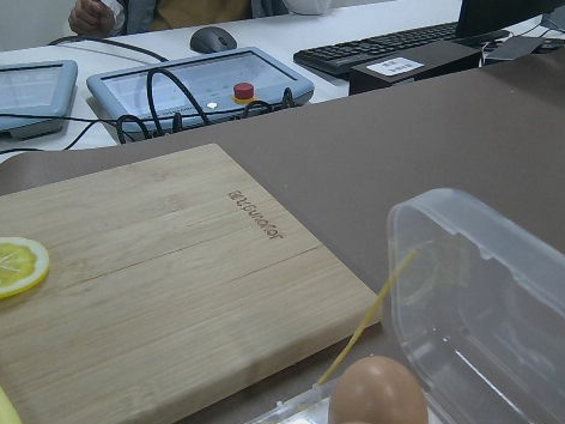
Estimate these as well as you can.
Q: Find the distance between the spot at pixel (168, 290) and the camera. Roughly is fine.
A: About 347 mm.
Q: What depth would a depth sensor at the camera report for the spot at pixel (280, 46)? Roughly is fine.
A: About 1122 mm.
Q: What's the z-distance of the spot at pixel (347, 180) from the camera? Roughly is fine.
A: About 484 mm.
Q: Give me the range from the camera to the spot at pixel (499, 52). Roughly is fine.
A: About 927 mm.
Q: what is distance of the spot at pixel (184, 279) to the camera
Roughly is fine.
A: About 355 mm.
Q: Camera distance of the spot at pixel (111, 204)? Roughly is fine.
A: About 429 mm.
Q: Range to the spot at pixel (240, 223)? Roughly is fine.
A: About 404 mm.
